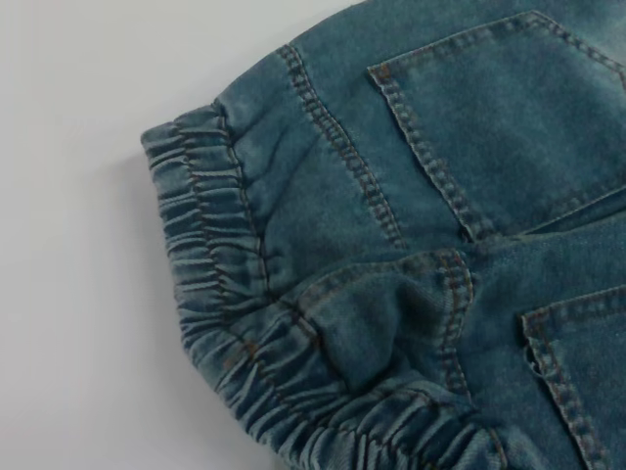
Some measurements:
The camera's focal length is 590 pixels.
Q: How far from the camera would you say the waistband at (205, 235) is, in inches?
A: approximately 10.9 in
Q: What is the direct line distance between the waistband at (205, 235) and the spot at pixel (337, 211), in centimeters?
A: approximately 6.3 cm
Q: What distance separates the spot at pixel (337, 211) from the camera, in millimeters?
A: approximately 281 mm
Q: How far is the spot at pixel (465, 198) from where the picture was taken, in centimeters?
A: approximately 29.2 cm
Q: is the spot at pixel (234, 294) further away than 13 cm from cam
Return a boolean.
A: true
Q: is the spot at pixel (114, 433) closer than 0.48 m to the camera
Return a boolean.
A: true
